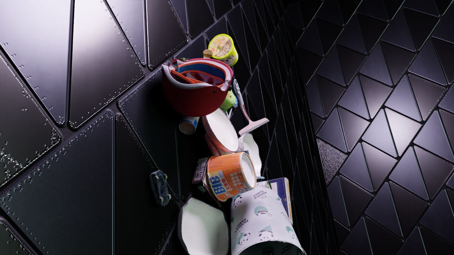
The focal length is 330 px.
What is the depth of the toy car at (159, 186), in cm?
82.8
